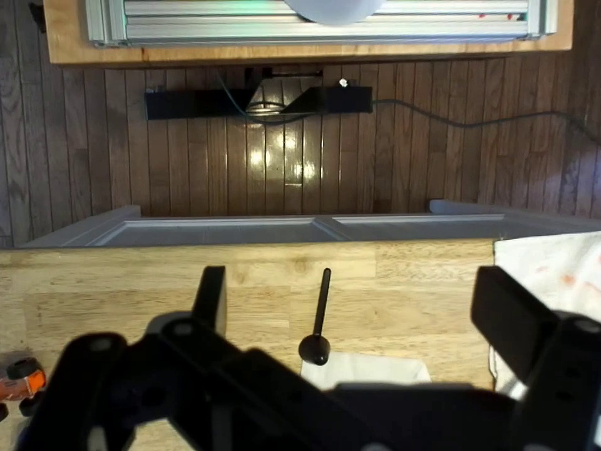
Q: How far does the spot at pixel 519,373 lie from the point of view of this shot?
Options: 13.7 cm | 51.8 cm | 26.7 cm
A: 13.7 cm
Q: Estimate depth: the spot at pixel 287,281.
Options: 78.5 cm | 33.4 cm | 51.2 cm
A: 51.2 cm
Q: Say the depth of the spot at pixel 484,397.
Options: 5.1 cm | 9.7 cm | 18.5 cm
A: 9.7 cm
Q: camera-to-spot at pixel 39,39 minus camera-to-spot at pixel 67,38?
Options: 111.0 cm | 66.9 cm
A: 66.9 cm
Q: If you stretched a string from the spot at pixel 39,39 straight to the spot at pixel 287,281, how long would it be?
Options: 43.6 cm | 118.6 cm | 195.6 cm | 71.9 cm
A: 118.6 cm
